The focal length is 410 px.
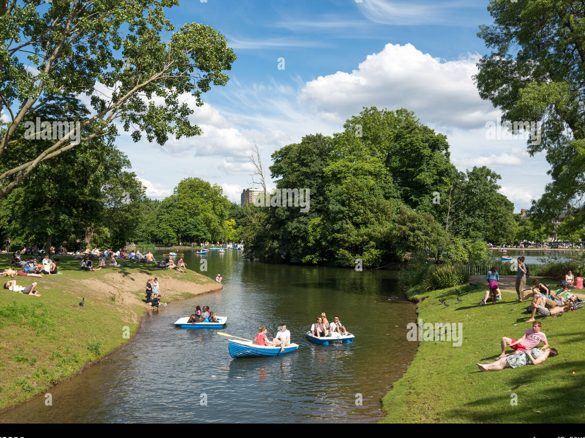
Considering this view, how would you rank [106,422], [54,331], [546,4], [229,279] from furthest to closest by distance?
[229,279]
[546,4]
[54,331]
[106,422]

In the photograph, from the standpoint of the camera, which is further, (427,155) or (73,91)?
(427,155)

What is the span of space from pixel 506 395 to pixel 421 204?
192 ft

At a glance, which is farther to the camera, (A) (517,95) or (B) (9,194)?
(B) (9,194)

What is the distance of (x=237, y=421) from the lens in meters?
14.3

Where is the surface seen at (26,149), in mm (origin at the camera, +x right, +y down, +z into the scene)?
(-23630, -6224, 36331)

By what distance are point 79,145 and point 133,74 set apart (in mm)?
7690

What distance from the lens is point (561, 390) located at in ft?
39.3

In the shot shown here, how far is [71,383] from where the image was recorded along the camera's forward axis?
17.6 m

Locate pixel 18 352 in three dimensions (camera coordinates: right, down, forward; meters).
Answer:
(-11.75, 5.72, 17.47)

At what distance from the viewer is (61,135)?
122 feet

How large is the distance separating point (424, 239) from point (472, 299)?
25760 millimetres

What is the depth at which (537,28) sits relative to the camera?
31.1 metres

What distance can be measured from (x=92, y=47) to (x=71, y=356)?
25.1 m

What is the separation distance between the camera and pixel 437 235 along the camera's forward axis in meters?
54.0

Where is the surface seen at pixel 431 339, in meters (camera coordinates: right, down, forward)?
(7.83, 6.81, 23.53)

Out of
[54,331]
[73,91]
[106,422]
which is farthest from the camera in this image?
[73,91]

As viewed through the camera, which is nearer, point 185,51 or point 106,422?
point 106,422

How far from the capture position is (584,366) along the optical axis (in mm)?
13178

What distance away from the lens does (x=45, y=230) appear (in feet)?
120

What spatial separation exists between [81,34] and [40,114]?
11.7 meters

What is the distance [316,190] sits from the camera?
79.8 m

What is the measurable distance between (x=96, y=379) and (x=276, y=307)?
65.8 ft
